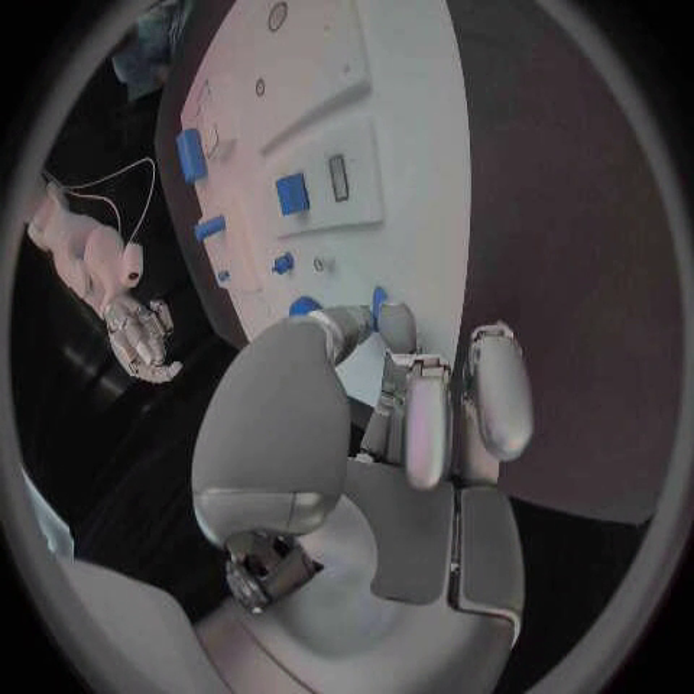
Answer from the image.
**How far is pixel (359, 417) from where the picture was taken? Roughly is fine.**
Around 28 cm

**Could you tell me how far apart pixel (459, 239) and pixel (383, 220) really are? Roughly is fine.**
Around 5 cm

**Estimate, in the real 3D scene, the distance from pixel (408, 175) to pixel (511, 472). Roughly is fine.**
Around 25 cm

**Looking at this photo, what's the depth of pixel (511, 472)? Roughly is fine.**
Around 16 cm

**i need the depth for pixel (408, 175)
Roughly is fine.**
Around 9 cm

